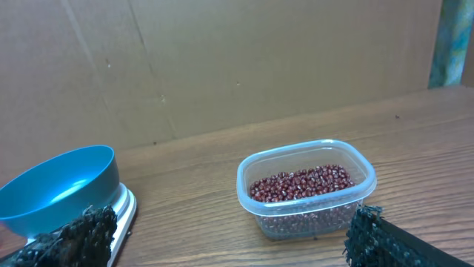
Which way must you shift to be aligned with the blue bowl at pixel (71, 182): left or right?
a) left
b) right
a) left
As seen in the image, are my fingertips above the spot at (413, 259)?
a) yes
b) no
a) yes
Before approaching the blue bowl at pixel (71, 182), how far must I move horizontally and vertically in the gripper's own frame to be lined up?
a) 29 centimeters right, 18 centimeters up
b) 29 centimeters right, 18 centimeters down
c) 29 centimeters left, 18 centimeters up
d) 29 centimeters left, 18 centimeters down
d) 29 centimeters left, 18 centimeters down
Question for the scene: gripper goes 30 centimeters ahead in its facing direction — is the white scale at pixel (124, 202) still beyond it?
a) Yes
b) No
b) No
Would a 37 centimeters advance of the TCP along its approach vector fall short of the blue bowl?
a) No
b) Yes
a) No
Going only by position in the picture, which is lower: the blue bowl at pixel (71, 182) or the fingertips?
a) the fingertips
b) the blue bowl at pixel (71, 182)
a) the fingertips
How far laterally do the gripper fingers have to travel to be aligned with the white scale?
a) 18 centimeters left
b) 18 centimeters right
a) 18 centimeters left
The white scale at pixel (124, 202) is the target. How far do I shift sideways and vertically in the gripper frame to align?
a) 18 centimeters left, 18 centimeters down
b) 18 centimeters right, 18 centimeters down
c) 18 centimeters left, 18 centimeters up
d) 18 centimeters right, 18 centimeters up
a) 18 centimeters left, 18 centimeters down
